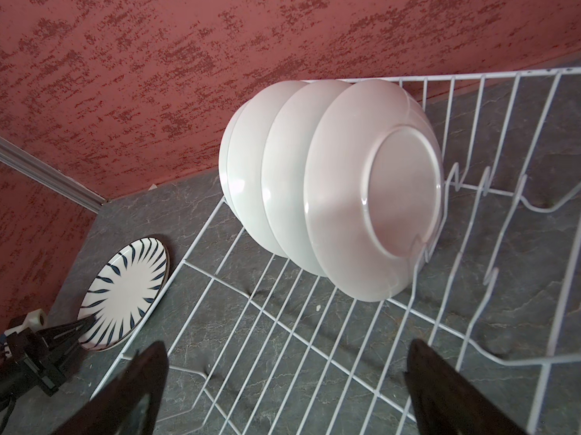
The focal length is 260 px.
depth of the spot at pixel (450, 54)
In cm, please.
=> 36.9cm
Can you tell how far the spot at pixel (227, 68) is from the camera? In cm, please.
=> 39.9cm
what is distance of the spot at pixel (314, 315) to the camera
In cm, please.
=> 32.8cm
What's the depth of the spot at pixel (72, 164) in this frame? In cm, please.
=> 63.4cm
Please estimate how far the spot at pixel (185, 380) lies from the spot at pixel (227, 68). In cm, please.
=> 43.5cm
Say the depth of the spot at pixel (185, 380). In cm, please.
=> 36.4cm
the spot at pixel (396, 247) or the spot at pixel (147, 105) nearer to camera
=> the spot at pixel (396, 247)
